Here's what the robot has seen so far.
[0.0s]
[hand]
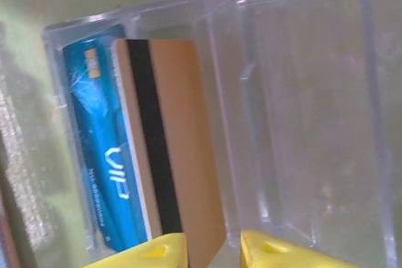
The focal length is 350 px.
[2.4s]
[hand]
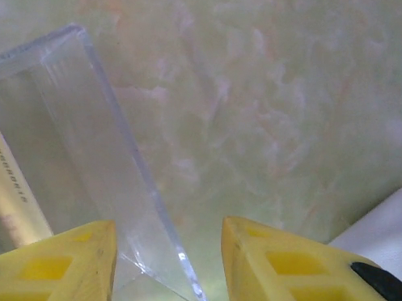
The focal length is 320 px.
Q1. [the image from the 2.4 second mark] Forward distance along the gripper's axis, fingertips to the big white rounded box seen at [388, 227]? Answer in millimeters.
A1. 68

